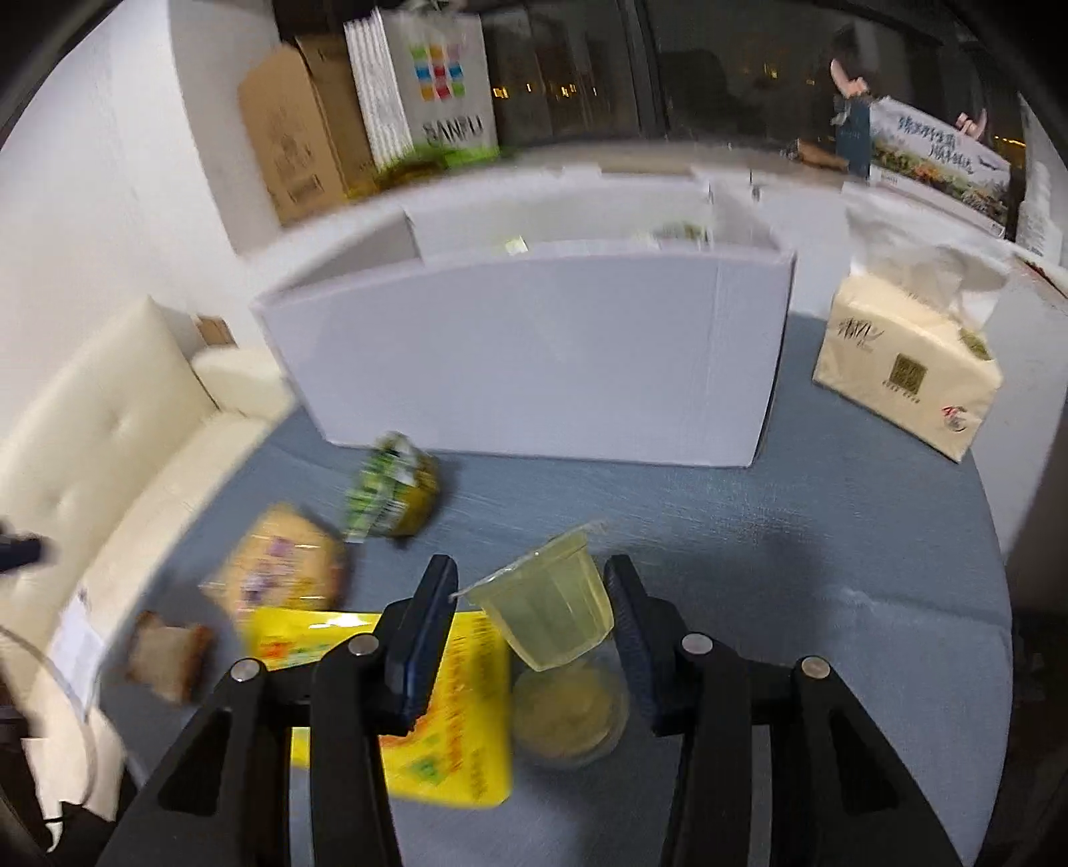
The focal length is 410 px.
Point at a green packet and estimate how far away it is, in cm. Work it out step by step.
Pixel: (394, 487)
Opposite edges: (370, 537), (419, 449)
Span in the image = sqrt((419 - 370)^2 + (537 - 449)^2) = 101 px
Real span: about 5.1 cm
Depth = focal length * real span / span in the image = 410 * 5.1 / 101 = 20.7 cm
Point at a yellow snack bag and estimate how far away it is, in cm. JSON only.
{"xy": [470, 711], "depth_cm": 13.5}
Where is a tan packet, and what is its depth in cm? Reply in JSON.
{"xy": [284, 567], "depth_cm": 18.4}
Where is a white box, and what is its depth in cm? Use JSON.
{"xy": [528, 347], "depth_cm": 18.0}
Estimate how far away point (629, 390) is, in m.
0.184
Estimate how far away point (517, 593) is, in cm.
10.8
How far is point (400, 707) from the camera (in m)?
0.064
